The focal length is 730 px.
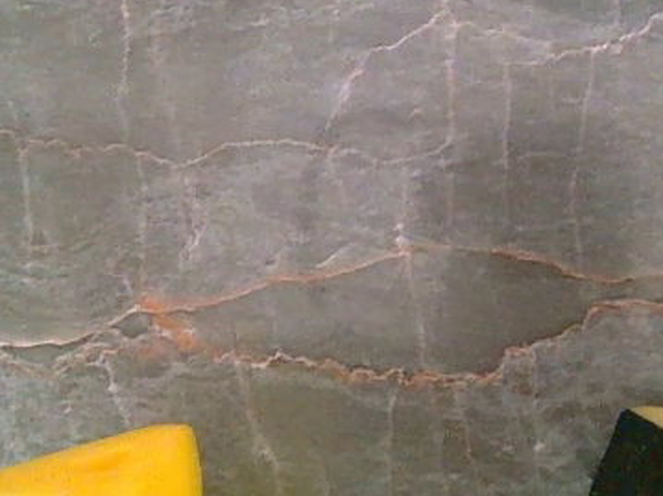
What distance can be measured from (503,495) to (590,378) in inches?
0.74

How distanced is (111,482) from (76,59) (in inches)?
2.36

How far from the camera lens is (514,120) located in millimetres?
92

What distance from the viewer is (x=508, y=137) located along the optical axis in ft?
0.303

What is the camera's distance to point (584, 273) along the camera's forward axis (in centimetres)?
9.1

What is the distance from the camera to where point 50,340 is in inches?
4.32

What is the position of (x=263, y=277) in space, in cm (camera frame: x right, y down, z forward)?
(-0.9, 0.4, 10.2)

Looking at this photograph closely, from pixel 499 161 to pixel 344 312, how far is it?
0.029 metres

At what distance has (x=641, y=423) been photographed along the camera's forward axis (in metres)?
0.088

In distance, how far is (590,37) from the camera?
89 mm

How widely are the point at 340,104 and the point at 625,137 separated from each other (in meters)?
0.038

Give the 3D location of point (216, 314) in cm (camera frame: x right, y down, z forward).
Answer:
(-1.5, 0.9, 10.3)

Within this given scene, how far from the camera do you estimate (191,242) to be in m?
0.104

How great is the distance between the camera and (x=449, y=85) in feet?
0.307

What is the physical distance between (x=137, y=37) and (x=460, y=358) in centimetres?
6.3

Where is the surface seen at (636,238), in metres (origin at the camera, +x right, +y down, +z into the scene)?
(0.039, -0.001, 0.089)

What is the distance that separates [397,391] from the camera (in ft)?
0.321

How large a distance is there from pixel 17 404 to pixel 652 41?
0.333 feet
